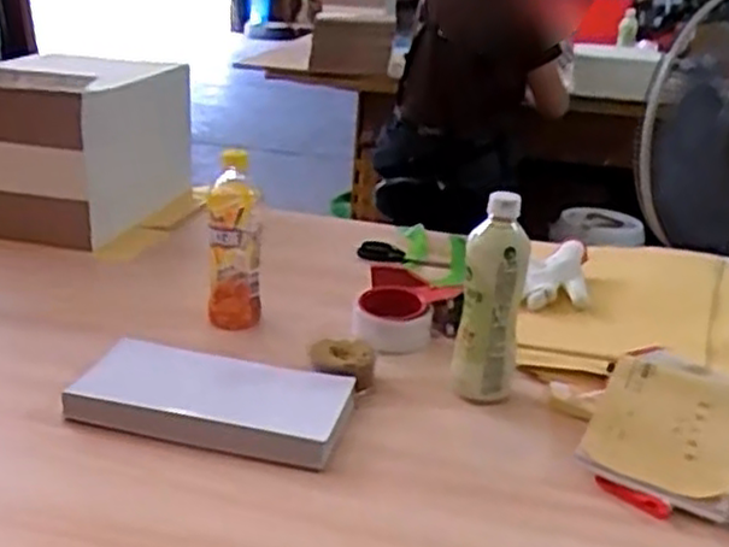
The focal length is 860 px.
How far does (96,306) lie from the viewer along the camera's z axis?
1.162m

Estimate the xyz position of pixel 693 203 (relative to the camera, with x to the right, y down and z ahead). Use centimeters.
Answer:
(55.1, -11.8, 146.6)

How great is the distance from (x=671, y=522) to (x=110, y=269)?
813 millimetres

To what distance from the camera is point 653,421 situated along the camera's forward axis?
811 mm

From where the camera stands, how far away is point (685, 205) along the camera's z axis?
147.2 cm

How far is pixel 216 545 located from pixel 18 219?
77.8cm

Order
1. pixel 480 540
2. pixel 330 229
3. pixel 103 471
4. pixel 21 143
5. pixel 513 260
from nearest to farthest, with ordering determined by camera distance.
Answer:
1. pixel 480 540
2. pixel 103 471
3. pixel 513 260
4. pixel 21 143
5. pixel 330 229

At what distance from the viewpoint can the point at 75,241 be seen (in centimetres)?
125.6

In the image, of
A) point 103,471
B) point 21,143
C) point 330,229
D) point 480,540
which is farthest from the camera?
point 330,229

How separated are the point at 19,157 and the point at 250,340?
19.54 inches

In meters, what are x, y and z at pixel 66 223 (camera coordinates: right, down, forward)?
(-0.439, -0.074, 1.249)

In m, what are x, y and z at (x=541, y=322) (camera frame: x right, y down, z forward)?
(0.213, 0.059, 1.039)

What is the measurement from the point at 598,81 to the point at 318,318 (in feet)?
6.684

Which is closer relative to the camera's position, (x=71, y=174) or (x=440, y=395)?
(x=440, y=395)

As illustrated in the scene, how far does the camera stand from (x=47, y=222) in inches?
49.44

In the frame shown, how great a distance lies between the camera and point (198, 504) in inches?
28.17

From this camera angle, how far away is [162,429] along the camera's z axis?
796mm

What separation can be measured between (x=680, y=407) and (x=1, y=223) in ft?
3.249

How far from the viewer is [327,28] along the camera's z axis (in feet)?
9.060

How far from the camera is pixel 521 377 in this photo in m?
0.935

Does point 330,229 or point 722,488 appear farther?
point 330,229

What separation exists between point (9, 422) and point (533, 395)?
53.4 cm

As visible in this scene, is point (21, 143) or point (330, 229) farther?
point (330, 229)
